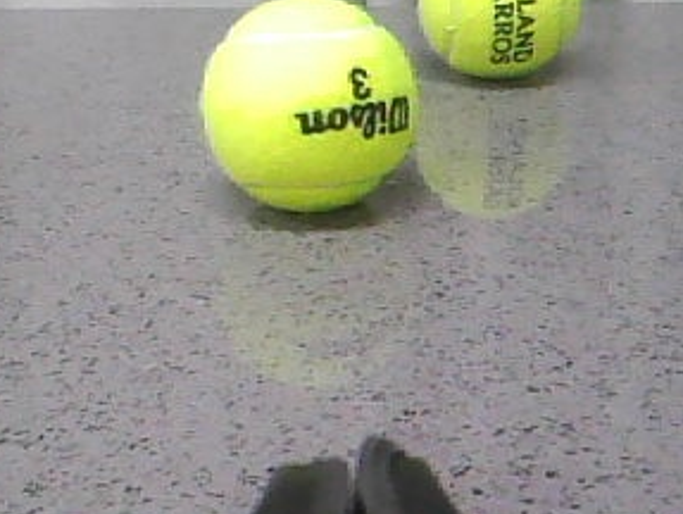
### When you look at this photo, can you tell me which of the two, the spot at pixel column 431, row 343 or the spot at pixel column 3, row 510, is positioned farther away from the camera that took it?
spot at pixel column 431, row 343

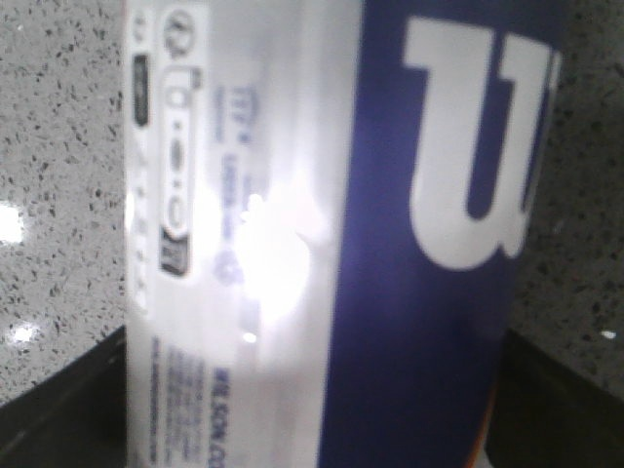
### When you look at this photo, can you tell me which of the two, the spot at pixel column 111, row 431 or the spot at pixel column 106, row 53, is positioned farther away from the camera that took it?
spot at pixel column 106, row 53

